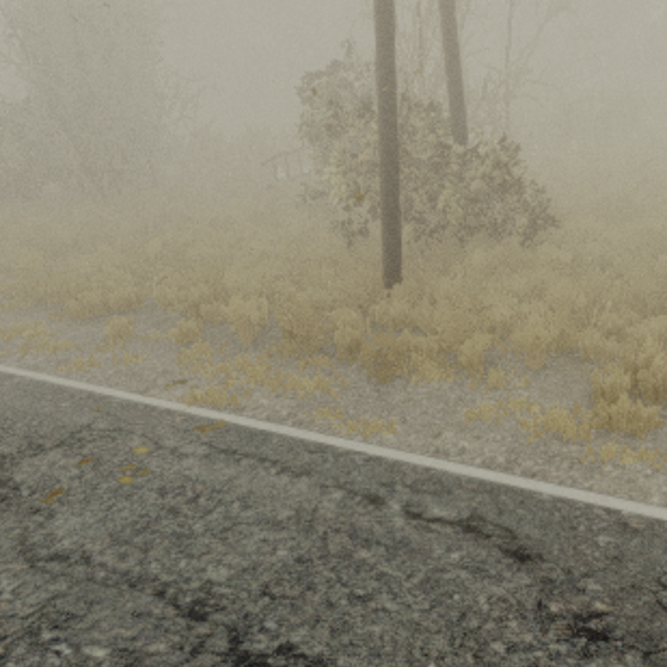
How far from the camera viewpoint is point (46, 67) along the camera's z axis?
2251 cm

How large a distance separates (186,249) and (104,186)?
10005 mm

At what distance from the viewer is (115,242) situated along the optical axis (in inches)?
668

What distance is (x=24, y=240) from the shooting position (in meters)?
18.8

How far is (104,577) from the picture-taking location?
15.2 ft

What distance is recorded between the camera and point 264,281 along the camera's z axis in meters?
11.5

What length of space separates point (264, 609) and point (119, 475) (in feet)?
8.19

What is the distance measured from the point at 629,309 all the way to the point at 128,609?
7.02 m

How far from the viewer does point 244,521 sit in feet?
16.7

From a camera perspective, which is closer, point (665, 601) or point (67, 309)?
point (665, 601)

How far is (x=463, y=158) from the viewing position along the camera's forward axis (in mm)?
11930

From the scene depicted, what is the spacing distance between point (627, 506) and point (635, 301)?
491cm

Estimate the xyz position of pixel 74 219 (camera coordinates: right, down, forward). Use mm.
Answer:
(-7165, -2973, 21171)

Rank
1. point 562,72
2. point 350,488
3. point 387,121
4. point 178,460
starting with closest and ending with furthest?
point 350,488 < point 178,460 < point 387,121 < point 562,72

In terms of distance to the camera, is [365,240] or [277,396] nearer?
[277,396]

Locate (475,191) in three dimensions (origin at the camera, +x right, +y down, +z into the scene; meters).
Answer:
(2.45, -2.31, 12.12)

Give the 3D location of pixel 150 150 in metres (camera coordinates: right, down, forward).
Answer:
(-6.09, -5.93, 25.79)

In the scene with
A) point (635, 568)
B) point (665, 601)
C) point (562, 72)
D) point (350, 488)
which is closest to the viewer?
point (665, 601)

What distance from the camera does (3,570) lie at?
487cm

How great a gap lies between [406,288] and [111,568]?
6.16 metres

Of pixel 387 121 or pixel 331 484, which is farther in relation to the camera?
pixel 387 121

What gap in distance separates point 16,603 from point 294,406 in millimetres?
3540
